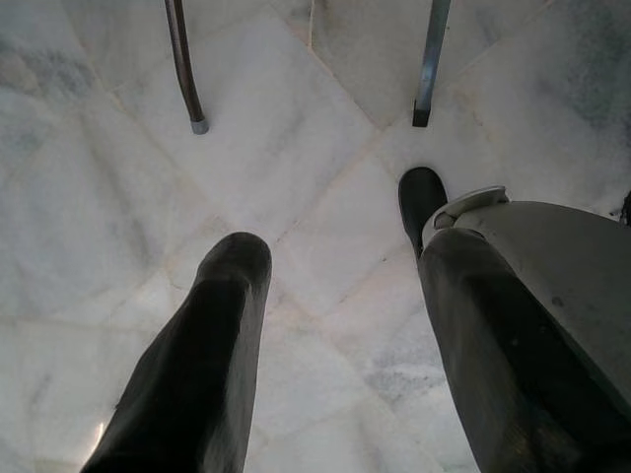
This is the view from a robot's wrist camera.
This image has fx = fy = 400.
**Question:** Estimate how far from the lens the spot at pixel (x=414, y=355) is. (Unit: mm)
**Answer:** approx. 656 millimetres

**Question:** which of the spot at pixel (x=463, y=150) and the spot at pixel (x=63, y=405) does the camera see from farther away
**Answer:** the spot at pixel (x=63, y=405)

**Question:** What's the depth to the spot at pixel (x=123, y=352) in mm?
**Answer:** approx. 745 millimetres

**Question:** Looking at this photo, what's the depth of the spot at pixel (x=378, y=175) in mm?
**Answer:** approx. 611 millimetres

**Question:** What's the z-distance of the spot at pixel (x=37, y=287) from the camera in mm?
**Answer:** approx. 743 millimetres

